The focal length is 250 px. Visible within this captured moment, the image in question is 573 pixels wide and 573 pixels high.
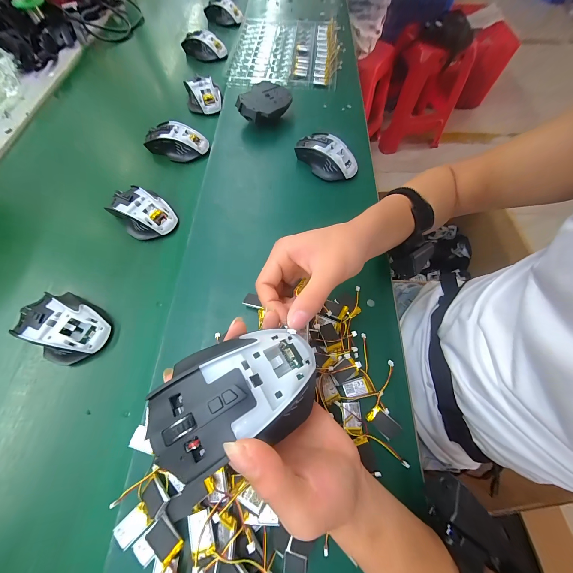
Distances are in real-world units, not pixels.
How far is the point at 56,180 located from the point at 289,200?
872mm

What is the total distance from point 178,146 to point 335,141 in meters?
0.276

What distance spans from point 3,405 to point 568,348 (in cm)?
57.5

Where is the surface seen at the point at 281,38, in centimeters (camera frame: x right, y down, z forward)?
(-1.3, -66.0, 65.2)

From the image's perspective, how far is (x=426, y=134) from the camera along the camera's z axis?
163.6 centimetres

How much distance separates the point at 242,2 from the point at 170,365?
1163 mm

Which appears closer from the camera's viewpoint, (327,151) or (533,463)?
(533,463)

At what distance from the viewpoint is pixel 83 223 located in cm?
93.1

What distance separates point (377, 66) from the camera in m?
1.222

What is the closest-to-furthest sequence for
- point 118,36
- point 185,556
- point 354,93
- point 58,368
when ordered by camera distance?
point 185,556 < point 58,368 < point 354,93 < point 118,36

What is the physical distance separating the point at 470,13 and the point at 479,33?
13.6 centimetres

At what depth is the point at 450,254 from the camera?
103.4cm

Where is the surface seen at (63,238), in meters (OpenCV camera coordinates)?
(-0.822, -0.176, 0.904)

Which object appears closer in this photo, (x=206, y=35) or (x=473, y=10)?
(x=206, y=35)

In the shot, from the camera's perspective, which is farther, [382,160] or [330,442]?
[382,160]

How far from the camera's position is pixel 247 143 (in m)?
0.470

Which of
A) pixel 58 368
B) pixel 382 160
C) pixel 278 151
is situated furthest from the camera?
pixel 382 160

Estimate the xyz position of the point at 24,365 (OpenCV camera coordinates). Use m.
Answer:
(-0.326, 0.098, 0.304)

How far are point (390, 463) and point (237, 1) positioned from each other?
1.295 m

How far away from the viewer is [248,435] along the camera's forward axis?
0.454ft

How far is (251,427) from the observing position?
14.0 cm

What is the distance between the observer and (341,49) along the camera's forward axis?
0.598 metres

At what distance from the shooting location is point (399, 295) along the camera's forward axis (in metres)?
0.482
